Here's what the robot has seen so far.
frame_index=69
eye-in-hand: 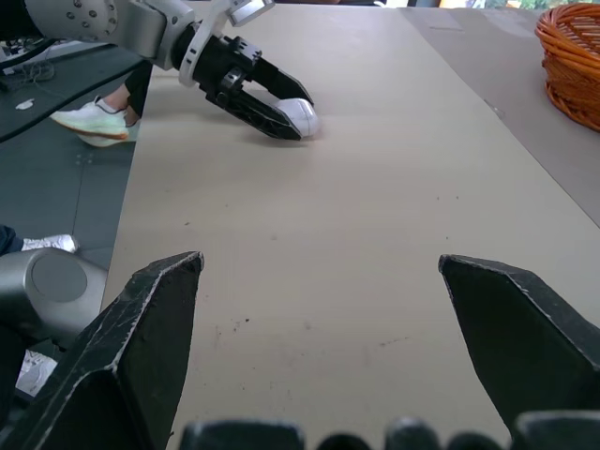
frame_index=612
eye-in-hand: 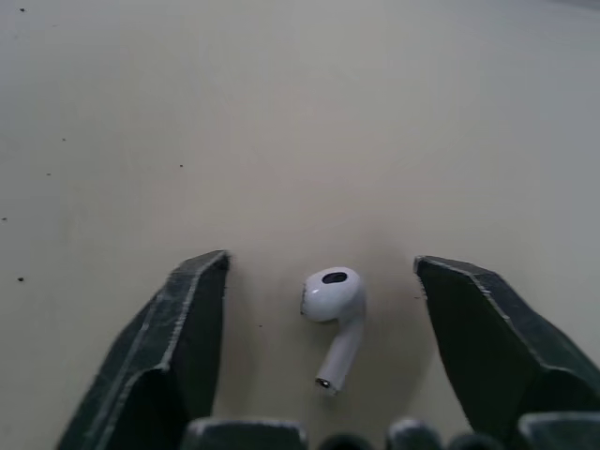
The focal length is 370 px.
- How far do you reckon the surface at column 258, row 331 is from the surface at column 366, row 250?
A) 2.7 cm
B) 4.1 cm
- B)
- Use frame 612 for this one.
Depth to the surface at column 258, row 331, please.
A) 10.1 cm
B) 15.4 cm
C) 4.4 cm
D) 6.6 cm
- A)
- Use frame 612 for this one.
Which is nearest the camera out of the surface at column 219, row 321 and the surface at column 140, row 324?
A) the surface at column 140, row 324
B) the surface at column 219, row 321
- A)
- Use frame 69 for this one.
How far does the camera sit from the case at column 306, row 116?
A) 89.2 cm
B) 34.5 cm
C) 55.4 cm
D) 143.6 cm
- B)
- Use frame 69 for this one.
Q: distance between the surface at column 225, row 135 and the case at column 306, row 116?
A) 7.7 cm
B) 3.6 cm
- A)
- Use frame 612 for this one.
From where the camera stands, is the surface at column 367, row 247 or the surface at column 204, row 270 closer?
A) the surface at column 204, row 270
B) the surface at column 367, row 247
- A)
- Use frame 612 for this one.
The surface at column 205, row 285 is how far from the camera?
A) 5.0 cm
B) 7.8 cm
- B)
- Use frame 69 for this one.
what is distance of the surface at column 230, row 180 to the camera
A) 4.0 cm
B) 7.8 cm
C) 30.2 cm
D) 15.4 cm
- C)
